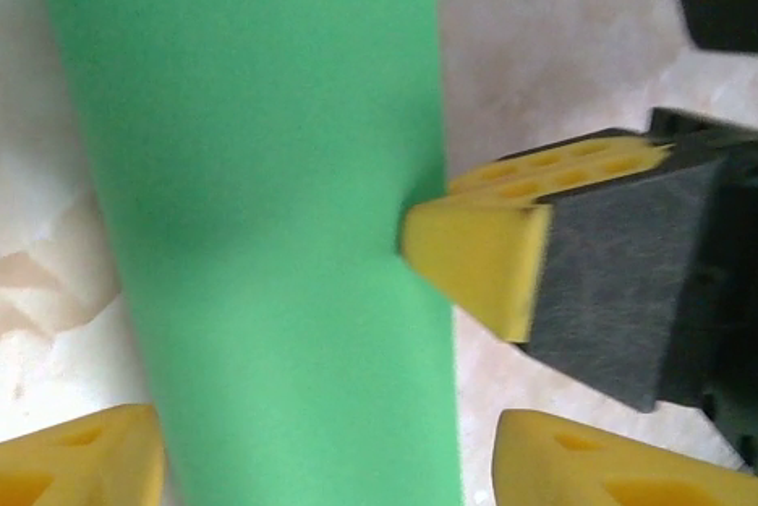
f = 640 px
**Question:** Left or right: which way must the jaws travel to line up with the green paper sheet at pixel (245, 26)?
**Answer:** Left

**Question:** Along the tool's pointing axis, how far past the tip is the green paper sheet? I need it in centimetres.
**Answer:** 6.3cm

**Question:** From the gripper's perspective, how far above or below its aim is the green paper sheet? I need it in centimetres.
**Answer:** Up by 4.8cm

